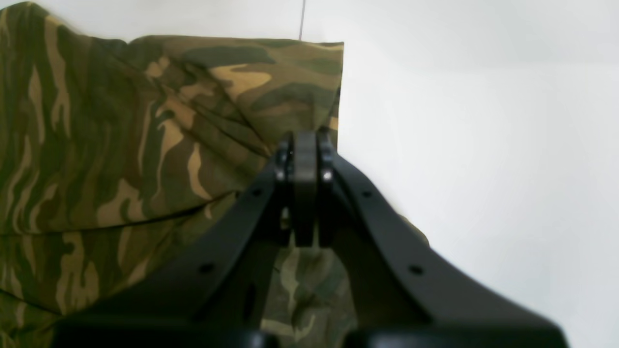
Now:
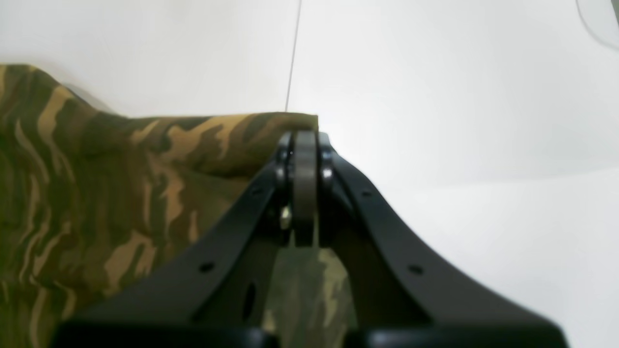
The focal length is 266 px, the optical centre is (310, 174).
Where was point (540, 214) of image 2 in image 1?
[597, 104]
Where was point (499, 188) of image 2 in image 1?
[555, 73]
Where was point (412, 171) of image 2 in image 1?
[457, 51]
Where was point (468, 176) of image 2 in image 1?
[522, 58]
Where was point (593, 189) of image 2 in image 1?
out of view
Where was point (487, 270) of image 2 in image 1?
[532, 164]
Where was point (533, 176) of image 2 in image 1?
[595, 60]
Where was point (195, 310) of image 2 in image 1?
on the gripper
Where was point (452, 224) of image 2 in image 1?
[498, 114]
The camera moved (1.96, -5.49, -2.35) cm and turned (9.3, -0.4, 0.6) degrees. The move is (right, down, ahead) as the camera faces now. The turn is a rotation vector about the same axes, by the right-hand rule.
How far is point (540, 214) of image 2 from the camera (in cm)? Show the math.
Same point in image 1: (597, 104)
Lens distortion: too large to triangulate
Depth by eye ≈ 21.6 cm
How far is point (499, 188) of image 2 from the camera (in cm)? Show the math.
Same point in image 1: (555, 73)
Lens distortion: small
With the camera's turn undone = (555, 73) rotated by (-9.3, 0.4, -0.6) degrees = (546, 117)
Shift in y = 117 - 188 = -71 px
Pixels from centre = 117 - 174 = -57 px
Depth = (focal length · move down - pixels from centre · move ahead) / shift = (266 · (-5.49) - (-57) · (-2.35)) / (-71) = (-1460.34 - 133.95) / (-71) = -1594.29 / (-71) = 22.5 cm
